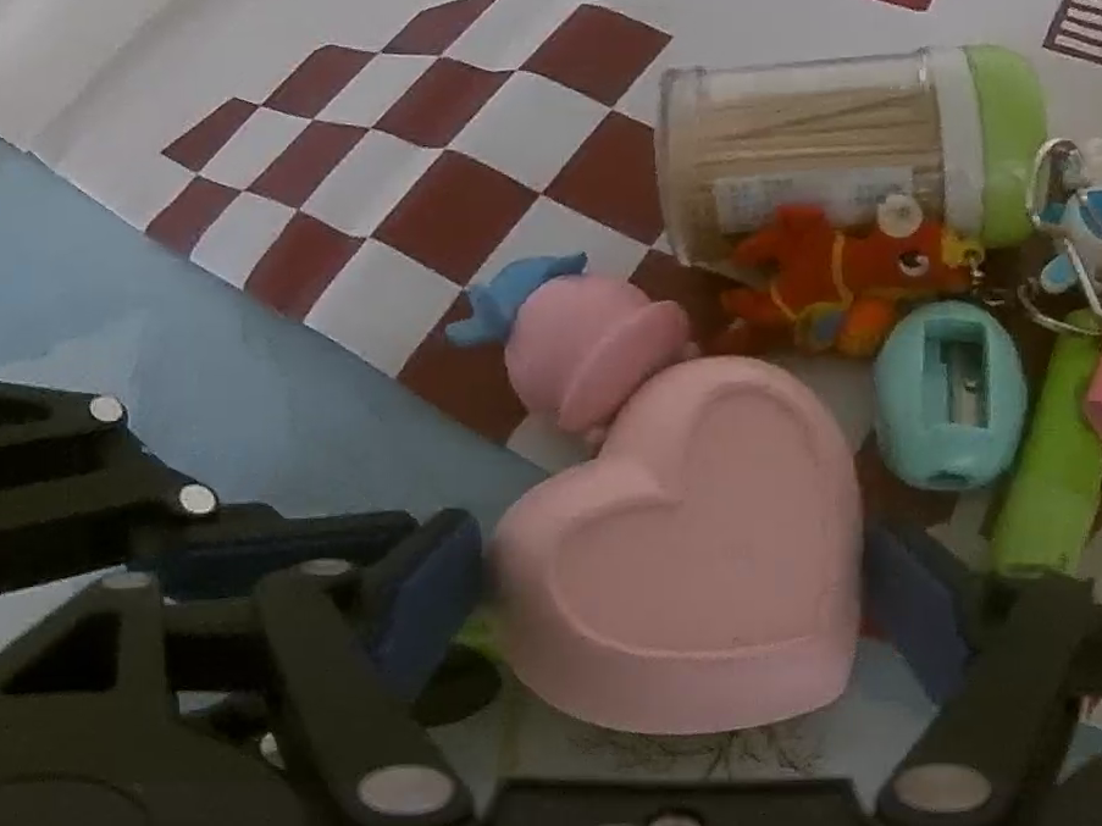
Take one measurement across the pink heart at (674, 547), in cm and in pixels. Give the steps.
True span ~ 5.7 cm
Edge pixels: (674, 367), (674, 732)
Span in pixels = 732 - 367 = 365 px
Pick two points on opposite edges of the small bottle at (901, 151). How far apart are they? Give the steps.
True span ~ 8.0 cm
Edge pixels: (657, 165), (1042, 143)
Span in pixels = sqrt((1042 - 657)**2 + (165 - 143)**2) = 386 px
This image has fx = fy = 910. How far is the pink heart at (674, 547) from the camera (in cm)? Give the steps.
Depth = focal length * true span / span in pixels = 910 * 5.7 / 365 = 14.2 cm
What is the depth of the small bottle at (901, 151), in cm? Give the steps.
Depth = focal length * true span / span in pixels = 910 * 8.0 / 386 = 18.9 cm
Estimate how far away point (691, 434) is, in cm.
13.7
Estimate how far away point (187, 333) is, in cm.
23.6
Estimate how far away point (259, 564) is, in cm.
14.9
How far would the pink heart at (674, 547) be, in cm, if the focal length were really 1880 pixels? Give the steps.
Depth = focal length * true span / span in pixels = 1880 * 5.7 / 365 = 29.4 cm
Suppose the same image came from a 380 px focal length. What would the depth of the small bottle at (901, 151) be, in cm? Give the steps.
Depth = focal length * true span / span in pixels = 380 * 8.0 / 386 = 7.9 cm
